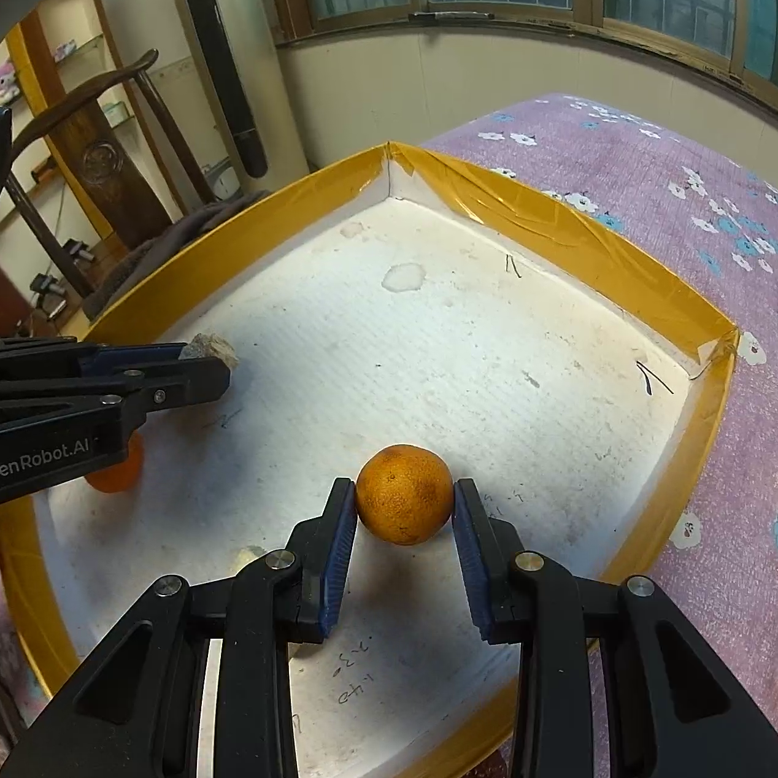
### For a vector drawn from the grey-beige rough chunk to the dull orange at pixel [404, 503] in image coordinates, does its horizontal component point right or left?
Right.

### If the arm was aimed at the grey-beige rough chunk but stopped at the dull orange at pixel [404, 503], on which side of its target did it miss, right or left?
Right.

